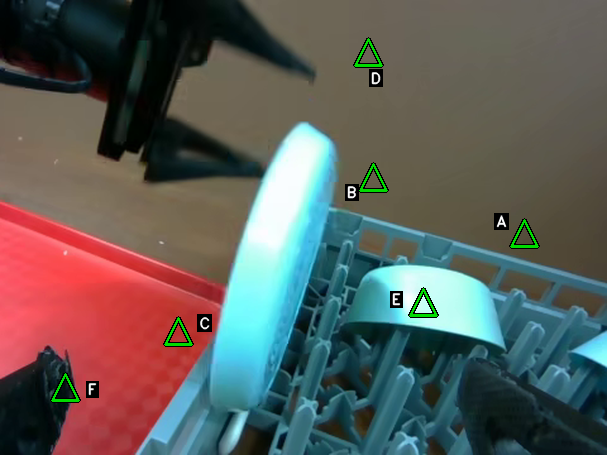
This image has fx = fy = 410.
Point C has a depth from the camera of 37.2cm.
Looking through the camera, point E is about 28.5cm away.
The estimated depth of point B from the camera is 60.1cm.
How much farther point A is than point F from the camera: 49.1cm.
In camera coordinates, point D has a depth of 54.4cm.
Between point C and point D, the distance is 41.9cm.
